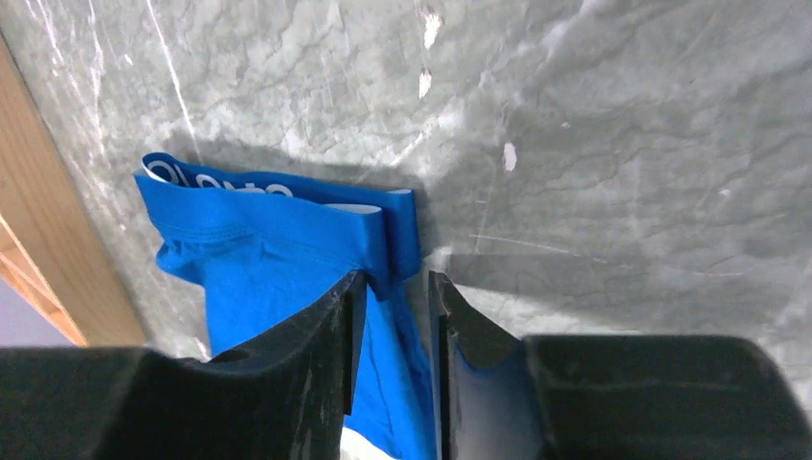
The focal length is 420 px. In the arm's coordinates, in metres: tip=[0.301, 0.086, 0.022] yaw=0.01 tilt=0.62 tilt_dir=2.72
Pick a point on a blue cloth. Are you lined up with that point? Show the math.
Blue cloth: at (260, 243)
Where the gripper would land if lowered vertically: (403, 274)
Offset right in the picture ~ -0.081 m
Offset up in the picture ~ -0.019 m, after correcting for the viewing angle (in raw pixels, the point is above the landing spot)
Picture right, in the arm's axes = (cos(yaw), sin(yaw)) = (cos(0.01), sin(0.01)) = (1.000, 0.010)
Picture up, in the arm's axes = (-sin(yaw), cos(yaw)) = (-0.010, 1.000)
Move = offset right * picture right + offset up * picture up = -0.081 * (1.000, 0.010) + (-0.019) * (-0.010, 1.000) = (-0.081, -0.020) m
Target = tip + move = (0.301, 0.086) + (-0.081, -0.020) = (0.220, 0.066) m
Length of the move = sqrt((-0.081)**2 + (-0.020)**2) = 0.083 m
Lined up (within 0.02 m)? 0.083 >= 0.02, so no
